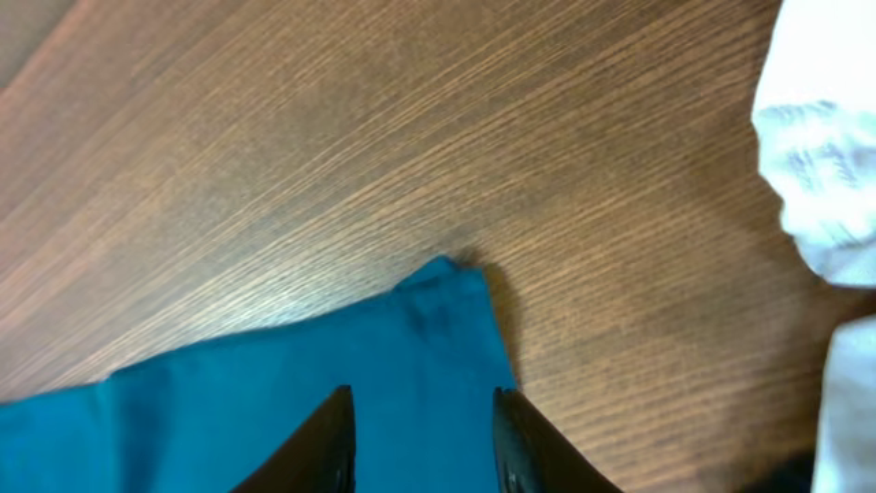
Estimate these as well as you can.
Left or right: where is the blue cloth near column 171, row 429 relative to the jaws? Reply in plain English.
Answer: The lateral correction needed for the blue cloth near column 171, row 429 is to the left.
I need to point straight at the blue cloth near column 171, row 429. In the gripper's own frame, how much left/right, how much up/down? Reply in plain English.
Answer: Aligning the claw with the blue cloth near column 171, row 429 in gripper coordinates takes 5.6 inches to the left and 4.7 inches down.
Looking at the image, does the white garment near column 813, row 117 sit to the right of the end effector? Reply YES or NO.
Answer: YES
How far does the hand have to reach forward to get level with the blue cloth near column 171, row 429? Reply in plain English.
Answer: For the fingertips to be even with the blue cloth near column 171, row 429, the arm must advance 4.1 inches.
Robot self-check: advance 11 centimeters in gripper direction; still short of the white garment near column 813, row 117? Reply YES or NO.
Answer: NO
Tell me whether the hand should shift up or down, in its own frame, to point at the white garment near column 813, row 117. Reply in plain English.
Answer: To aim directly at the white garment near column 813, row 117, the end effector must shift, in its own frame, up.
